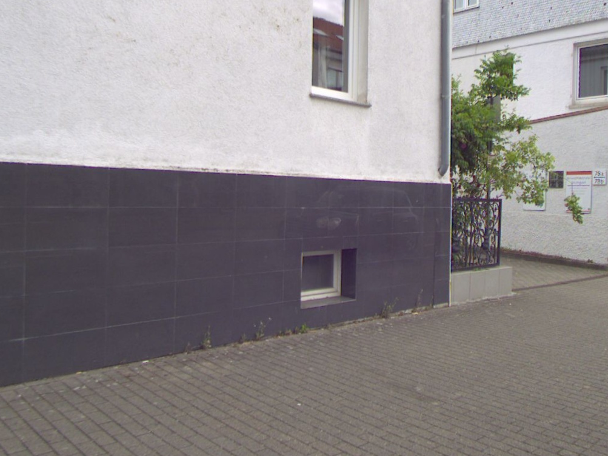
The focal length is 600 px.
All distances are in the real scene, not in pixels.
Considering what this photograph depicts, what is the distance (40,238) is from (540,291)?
742cm

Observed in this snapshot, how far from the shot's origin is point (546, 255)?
13.8m

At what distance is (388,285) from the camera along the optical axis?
6.99m

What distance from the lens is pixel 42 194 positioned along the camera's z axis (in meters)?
4.33

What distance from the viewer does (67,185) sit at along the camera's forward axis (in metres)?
4.44

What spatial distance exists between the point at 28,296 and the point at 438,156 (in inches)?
201

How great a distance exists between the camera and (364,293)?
6713mm

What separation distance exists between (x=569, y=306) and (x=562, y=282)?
8.19ft

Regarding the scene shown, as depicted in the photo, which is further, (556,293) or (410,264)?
(556,293)

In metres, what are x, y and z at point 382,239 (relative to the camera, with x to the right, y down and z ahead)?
(0.91, 0.12, 6.90)

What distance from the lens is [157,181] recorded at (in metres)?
4.91

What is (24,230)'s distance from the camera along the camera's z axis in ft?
14.0

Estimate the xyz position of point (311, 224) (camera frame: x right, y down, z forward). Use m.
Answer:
(0.08, -0.04, 6.09)

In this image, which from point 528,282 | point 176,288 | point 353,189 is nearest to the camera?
point 176,288

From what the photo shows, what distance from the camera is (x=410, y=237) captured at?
725 cm

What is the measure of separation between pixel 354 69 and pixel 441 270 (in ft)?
8.88

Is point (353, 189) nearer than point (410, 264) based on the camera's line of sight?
Yes

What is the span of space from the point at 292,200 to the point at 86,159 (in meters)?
2.06

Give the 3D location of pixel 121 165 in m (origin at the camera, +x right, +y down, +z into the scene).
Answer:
(-1.42, -0.47, 4.71)

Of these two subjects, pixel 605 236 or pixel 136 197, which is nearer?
pixel 136 197

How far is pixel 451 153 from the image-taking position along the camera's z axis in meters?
7.76

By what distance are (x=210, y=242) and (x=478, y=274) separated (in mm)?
4583

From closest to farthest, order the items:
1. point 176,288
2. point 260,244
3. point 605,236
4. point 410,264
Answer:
1. point 176,288
2. point 260,244
3. point 410,264
4. point 605,236
